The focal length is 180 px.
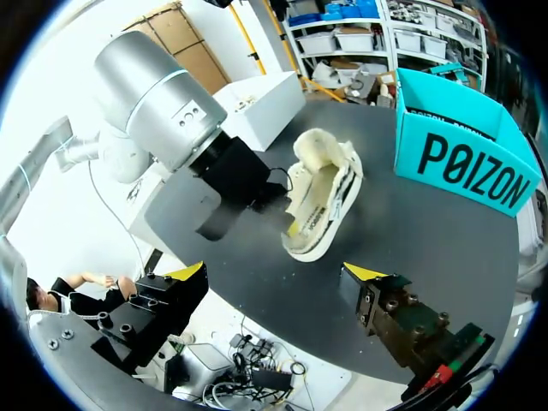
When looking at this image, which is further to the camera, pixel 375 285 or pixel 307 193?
pixel 307 193

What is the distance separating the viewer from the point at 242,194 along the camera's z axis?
199 millimetres

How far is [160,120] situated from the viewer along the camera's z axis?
12.9 centimetres

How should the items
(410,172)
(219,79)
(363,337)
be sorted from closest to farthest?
(363,337) → (410,172) → (219,79)

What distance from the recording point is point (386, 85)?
1293 millimetres

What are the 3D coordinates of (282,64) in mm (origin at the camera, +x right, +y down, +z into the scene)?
(102, -1711, 1762)

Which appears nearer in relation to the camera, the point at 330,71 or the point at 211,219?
the point at 211,219

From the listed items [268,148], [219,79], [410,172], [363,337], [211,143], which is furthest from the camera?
[219,79]

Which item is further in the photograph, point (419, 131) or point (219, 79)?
point (219, 79)

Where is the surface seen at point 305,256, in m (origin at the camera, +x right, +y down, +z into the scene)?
(0.049, 0.084, 0.271)

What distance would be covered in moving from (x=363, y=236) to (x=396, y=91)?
6.343 feet

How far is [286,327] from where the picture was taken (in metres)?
0.246

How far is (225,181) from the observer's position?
186mm

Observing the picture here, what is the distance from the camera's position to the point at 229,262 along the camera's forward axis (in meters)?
0.354

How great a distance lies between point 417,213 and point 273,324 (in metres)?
0.330

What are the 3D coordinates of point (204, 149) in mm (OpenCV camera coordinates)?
(-70, -53, 166)

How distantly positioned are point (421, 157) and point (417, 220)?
0.117m

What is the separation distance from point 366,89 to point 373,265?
5.645 feet

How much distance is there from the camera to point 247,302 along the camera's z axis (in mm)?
294

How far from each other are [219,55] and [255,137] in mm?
1542

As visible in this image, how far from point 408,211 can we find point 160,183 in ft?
4.179

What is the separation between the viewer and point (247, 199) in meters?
0.203

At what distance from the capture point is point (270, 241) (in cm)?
35.0
